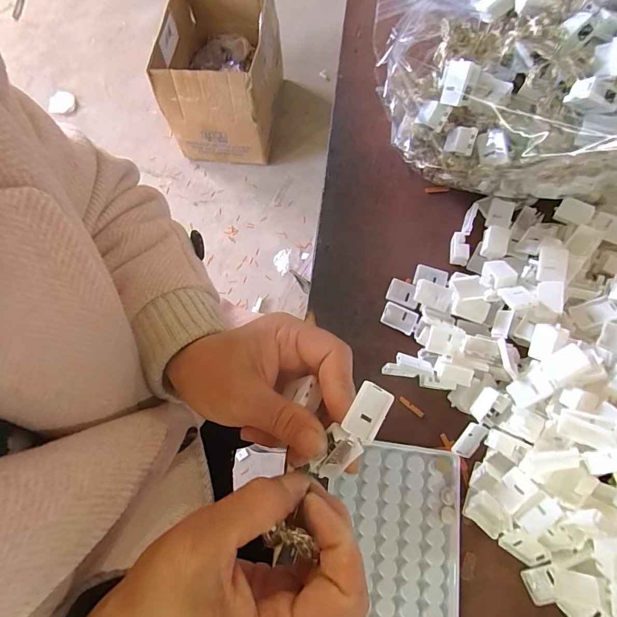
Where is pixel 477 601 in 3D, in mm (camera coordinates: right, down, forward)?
(115, 200, 264)

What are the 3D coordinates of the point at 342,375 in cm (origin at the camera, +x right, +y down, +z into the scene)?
(1.8, 3.6, 20.7)

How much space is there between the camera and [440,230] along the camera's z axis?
0.347 m

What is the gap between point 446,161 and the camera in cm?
30.2

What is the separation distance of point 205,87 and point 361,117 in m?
0.773

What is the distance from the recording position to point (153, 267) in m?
0.283

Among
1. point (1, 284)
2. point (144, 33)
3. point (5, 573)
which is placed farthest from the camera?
point (144, 33)

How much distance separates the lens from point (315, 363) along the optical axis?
215 mm

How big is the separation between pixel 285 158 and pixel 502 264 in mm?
1093

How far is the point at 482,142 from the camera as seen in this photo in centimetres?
27.6

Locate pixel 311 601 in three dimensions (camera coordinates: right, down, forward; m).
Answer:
(0.001, 0.116, 0.153)

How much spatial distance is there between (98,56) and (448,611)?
184.6 centimetres

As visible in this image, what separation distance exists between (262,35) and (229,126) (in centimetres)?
25.4

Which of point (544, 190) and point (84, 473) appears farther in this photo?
point (544, 190)

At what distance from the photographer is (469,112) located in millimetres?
271

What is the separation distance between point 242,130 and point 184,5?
1.382 feet

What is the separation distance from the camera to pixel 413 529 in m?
0.275

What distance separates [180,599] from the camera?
154 millimetres

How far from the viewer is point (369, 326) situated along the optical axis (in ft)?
1.067

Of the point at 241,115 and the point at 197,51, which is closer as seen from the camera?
the point at 241,115

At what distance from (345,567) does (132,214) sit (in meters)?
0.281

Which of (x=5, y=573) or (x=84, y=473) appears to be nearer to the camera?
(x=5, y=573)

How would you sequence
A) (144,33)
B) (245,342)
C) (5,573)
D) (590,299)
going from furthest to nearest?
1. (144,33)
2. (590,299)
3. (245,342)
4. (5,573)
